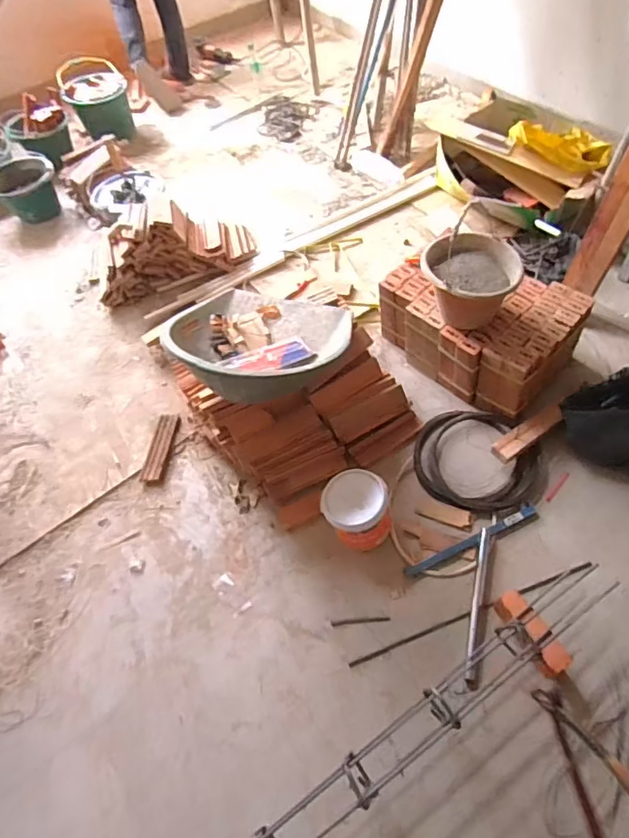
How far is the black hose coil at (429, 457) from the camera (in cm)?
146.1
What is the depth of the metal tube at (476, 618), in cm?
125.7
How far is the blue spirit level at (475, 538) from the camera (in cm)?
134.9
